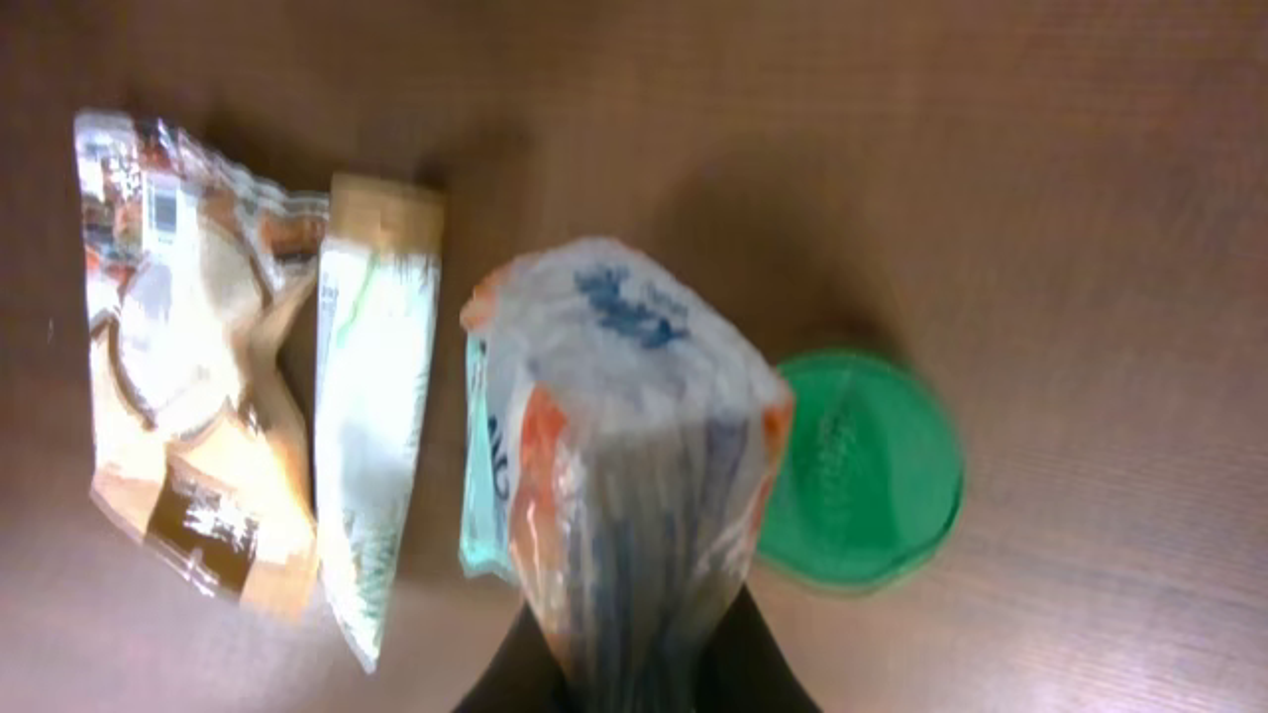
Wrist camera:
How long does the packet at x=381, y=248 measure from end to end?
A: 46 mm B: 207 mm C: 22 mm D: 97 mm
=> B
